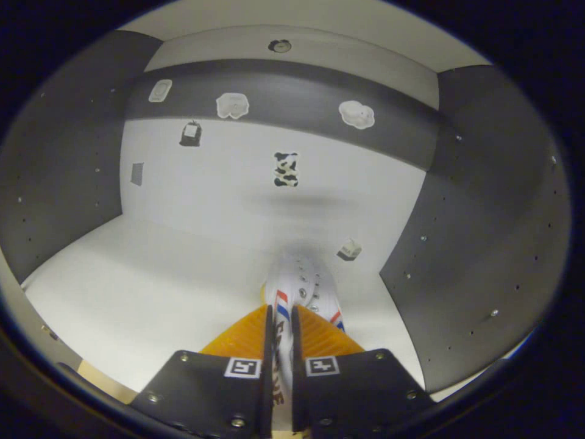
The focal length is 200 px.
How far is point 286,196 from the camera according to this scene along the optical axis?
264 mm

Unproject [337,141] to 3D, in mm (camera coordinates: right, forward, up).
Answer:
(59, 230, 114)

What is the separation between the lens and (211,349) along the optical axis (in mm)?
76

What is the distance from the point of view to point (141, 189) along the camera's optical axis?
255mm

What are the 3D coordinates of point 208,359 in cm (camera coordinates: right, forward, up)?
(-3.7, 6.0, -7.2)

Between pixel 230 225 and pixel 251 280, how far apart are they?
0.100m

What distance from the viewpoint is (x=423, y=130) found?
0.211m

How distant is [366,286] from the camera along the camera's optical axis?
0.277 metres

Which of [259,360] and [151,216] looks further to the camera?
[151,216]

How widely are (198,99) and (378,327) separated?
1.362ft

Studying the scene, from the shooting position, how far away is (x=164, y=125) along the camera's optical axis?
212 mm

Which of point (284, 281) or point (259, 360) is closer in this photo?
point (259, 360)

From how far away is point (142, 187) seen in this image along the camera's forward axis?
254mm

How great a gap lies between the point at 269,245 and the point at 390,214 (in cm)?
19.5

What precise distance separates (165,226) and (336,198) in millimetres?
287

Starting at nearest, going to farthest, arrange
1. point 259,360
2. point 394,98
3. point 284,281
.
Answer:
point 259,360 → point 284,281 → point 394,98

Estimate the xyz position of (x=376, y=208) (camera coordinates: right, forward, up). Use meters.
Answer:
(0.125, 0.270, 0.018)

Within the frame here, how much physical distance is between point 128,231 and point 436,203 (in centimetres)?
48.2

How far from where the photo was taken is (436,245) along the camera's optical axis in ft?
0.602

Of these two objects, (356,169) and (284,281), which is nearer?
(284,281)

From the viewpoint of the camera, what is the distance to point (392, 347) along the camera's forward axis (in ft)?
0.516

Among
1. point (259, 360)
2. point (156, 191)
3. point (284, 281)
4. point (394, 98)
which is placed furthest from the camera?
point (156, 191)
